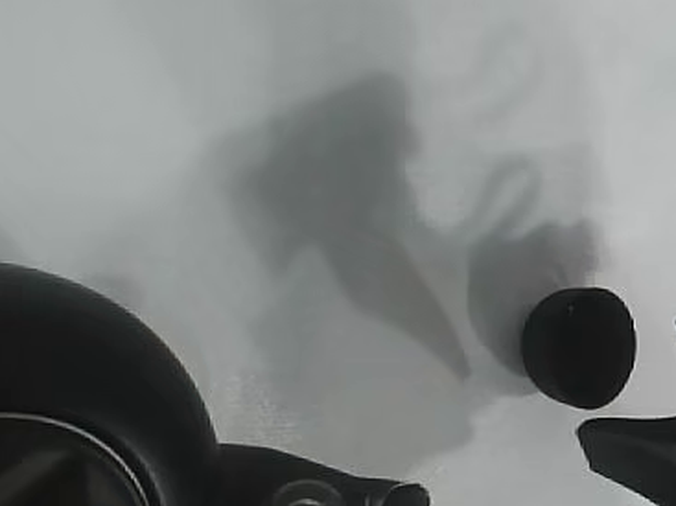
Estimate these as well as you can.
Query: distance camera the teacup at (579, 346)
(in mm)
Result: 371 mm from the camera.
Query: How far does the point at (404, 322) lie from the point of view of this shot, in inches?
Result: Estimated at 14.2 in.
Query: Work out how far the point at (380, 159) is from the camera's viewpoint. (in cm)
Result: The camera is 35.7 cm from the point at (380, 159).
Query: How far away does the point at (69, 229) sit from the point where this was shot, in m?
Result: Somewhere near 0.300 m.
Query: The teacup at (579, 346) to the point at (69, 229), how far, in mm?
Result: Around 205 mm.
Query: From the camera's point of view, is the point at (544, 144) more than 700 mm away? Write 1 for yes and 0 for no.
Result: 0
